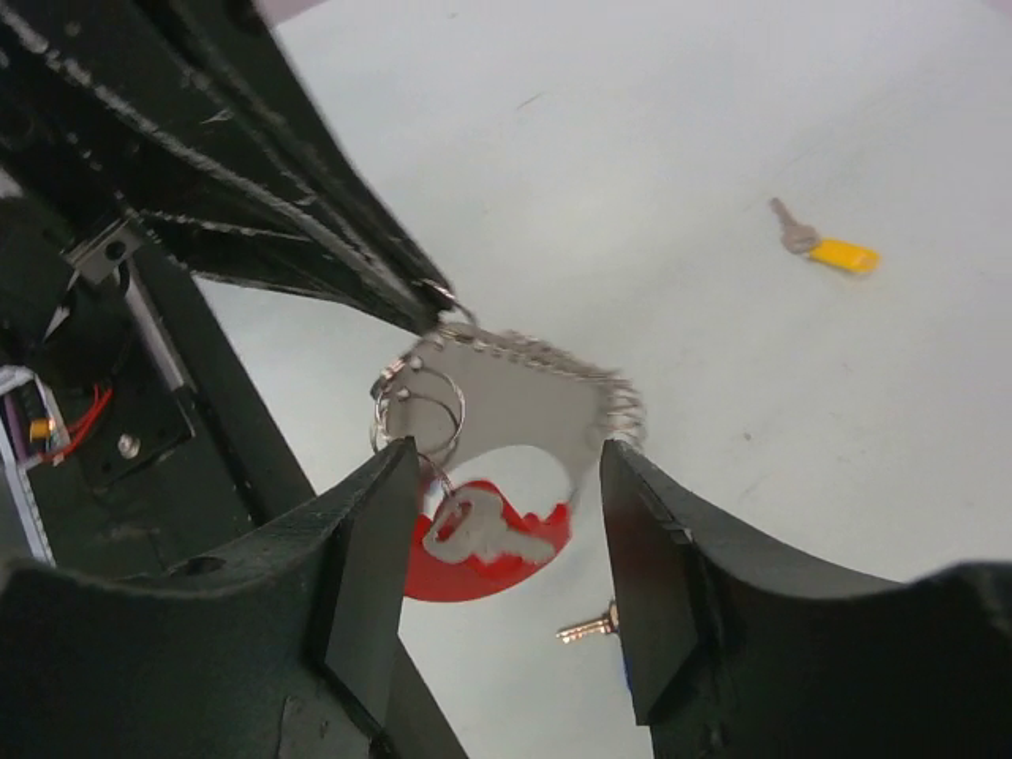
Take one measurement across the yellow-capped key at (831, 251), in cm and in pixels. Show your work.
Physical size ≈ 7.1 cm
Edges: (781, 224), (869, 271)
Apparent size = √((869 − 781)² + (271 − 224)²) = 100 px
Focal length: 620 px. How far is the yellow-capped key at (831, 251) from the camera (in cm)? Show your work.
Distance = focal length × physical size / apparent size = 620 × 7.1 / 100 = 44.0 cm
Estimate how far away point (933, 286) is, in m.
0.428
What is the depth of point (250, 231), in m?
0.157
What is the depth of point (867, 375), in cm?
40.4
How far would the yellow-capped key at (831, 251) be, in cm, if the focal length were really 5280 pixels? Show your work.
Distance = focal length × physical size / apparent size = 5280 × 7.1 / 100 = 374.9 cm
